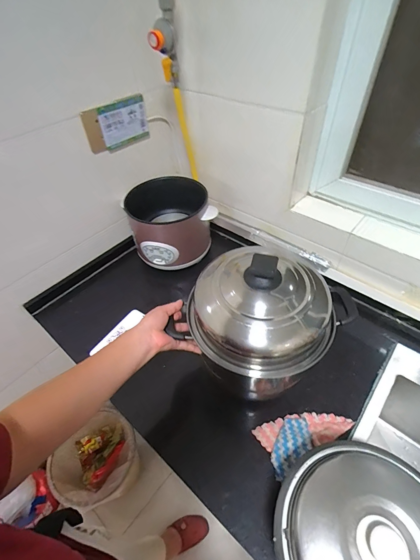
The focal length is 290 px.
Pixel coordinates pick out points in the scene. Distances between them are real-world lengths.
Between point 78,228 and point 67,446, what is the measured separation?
0.77 meters

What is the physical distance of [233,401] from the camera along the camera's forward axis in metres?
0.62

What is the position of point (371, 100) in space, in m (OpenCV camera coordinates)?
(0.331, -0.369, 0.593)

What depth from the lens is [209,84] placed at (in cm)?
72.0

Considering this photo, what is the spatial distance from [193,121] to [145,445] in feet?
3.83

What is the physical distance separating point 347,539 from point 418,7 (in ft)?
2.66

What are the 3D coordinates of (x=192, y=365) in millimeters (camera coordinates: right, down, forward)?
(-47, 228, 775)

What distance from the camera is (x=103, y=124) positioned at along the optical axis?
709mm

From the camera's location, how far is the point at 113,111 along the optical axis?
718mm

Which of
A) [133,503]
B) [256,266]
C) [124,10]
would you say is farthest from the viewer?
[133,503]

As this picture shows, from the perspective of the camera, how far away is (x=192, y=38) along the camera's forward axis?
2.029 feet

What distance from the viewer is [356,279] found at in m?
0.73

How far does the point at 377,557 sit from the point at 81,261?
33.36 inches

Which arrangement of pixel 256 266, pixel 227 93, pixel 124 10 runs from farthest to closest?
pixel 227 93, pixel 124 10, pixel 256 266

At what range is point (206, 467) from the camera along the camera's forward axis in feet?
1.82

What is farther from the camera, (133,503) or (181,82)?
(133,503)

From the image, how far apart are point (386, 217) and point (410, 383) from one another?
0.39 m

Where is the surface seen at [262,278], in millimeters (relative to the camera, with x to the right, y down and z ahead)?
(85, -2, 471)

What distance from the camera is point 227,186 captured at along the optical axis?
93.7 centimetres

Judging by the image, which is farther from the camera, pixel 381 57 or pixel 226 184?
pixel 226 184

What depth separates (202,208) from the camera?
0.76 metres

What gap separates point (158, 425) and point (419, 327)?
0.68 metres

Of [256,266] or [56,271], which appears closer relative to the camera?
[256,266]
